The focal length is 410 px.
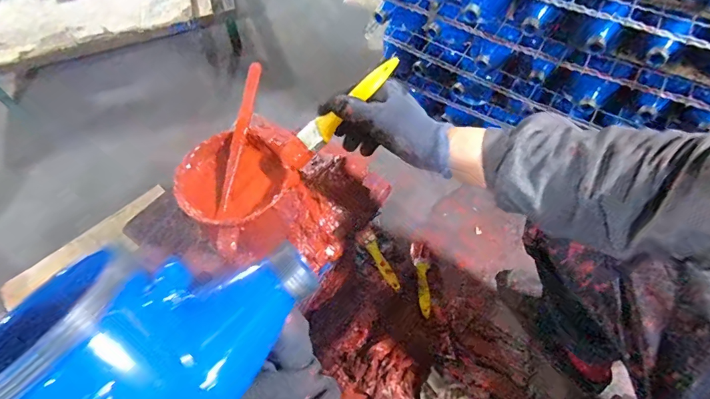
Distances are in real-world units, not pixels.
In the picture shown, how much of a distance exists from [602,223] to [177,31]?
3.836 feet

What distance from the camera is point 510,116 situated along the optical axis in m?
0.82

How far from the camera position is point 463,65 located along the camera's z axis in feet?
2.56

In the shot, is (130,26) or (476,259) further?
(130,26)

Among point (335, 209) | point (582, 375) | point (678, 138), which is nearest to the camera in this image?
point (678, 138)

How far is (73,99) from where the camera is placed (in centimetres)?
110.3

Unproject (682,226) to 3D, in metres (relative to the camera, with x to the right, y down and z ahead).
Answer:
(0.268, 0.022, 0.335)

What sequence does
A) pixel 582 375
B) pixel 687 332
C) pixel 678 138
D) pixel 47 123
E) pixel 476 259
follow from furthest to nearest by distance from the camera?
1. pixel 47 123
2. pixel 476 259
3. pixel 582 375
4. pixel 687 332
5. pixel 678 138

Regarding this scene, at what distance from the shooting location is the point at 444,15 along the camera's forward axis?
69.7cm

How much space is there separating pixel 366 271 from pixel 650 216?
1.663 ft

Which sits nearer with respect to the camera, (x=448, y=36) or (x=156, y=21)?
(x=448, y=36)

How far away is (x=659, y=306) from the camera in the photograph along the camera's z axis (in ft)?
1.36

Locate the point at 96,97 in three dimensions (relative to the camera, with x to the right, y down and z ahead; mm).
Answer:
(-709, -279, 1122)

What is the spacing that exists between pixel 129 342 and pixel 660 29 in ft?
2.17

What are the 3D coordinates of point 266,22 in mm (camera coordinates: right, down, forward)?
(-287, -576, 1331)

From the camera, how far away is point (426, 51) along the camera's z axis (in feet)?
2.63

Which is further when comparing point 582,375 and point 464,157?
point 582,375

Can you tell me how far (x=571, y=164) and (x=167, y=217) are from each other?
512mm

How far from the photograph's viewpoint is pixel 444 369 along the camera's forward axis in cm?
72.5

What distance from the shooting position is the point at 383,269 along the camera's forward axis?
77.3 centimetres

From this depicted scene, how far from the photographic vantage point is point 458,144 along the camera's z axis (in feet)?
1.33

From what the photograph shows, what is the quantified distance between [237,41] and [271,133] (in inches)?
28.21

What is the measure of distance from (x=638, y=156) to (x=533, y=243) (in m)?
0.18
